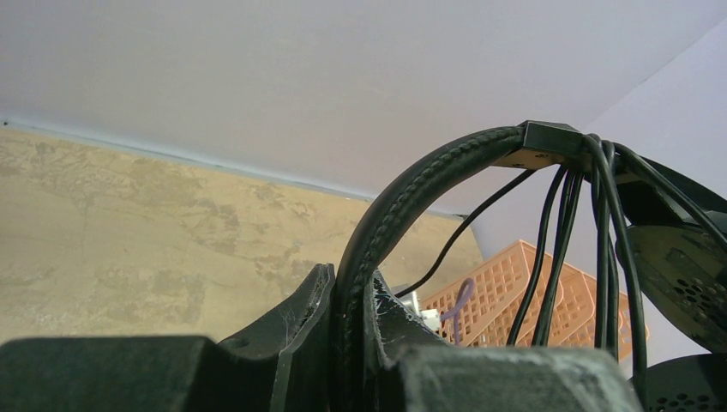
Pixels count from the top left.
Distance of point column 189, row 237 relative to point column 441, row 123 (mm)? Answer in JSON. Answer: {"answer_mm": 521}
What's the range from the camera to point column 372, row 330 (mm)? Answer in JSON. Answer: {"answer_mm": 81}
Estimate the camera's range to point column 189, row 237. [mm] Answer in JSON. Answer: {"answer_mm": 604}
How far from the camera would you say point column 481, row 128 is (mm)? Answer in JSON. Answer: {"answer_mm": 794}
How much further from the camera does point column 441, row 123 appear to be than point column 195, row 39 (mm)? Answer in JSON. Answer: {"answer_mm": 236}
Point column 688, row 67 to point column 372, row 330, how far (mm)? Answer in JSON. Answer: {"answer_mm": 932}
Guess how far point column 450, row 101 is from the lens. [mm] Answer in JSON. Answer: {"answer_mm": 714}
